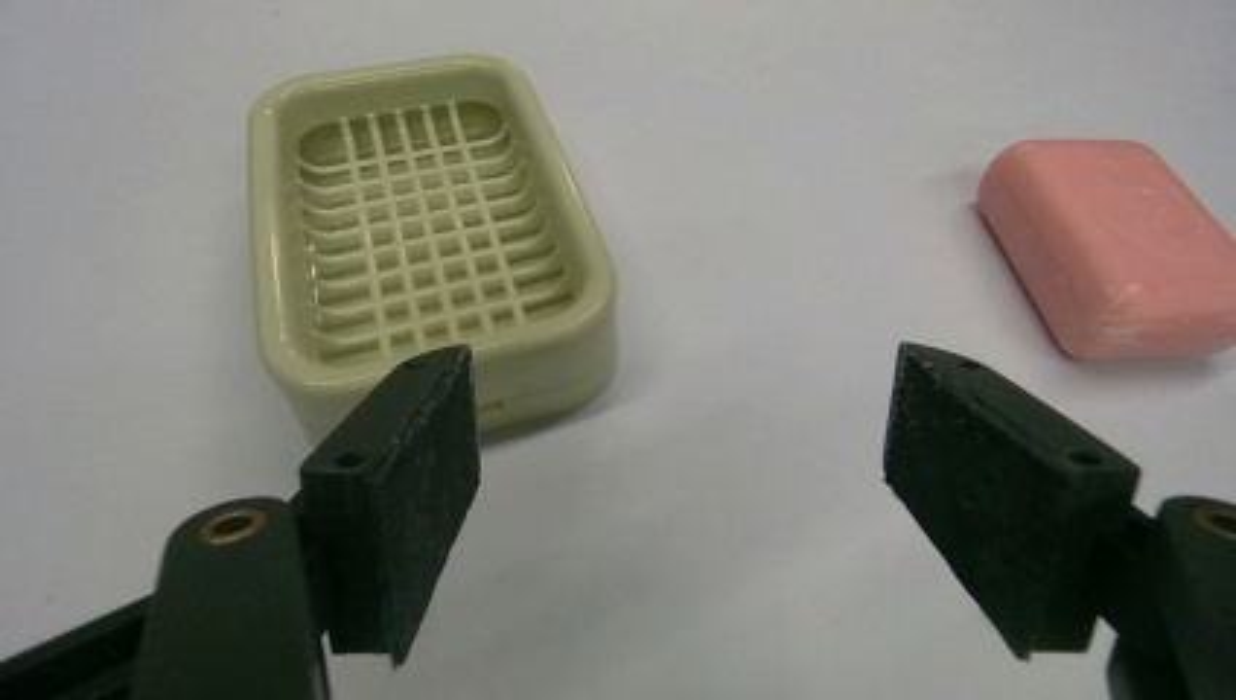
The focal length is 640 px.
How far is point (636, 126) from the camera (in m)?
0.243
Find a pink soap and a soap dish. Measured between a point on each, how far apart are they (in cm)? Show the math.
Pink soap: at (1117, 243), depth ≈ 18.2 cm
Soap dish: at (432, 243), depth ≈ 18.1 cm
Gap in the image plane ≈ 19.8 cm
Depth gap = 18.2 - 18.1 = 0.1 cm
Straight-line distance = √(gap in the image plane² + depth gap²) = √(19.8² + 0.1²) = 19.8 cm
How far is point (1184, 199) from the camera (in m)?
0.194
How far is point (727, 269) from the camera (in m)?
0.204
